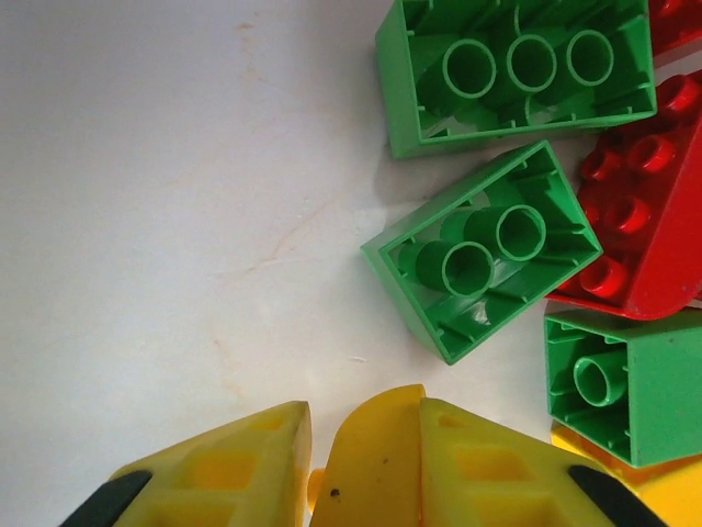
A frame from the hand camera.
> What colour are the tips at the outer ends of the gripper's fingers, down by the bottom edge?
They are black.
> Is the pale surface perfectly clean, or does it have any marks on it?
It has a few faint brownish smudges and streaks.
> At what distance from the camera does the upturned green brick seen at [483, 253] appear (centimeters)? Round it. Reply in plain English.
The photo places the upturned green brick seen at [483, 253] at a depth of 10 cm.
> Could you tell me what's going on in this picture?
Several plastic toy building bricks lie on a pale surface, with the fingers of a gripper reaching in from the bottom edge.
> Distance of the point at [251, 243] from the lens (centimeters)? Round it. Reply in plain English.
The photo places the point at [251, 243] at a depth of 11 cm.
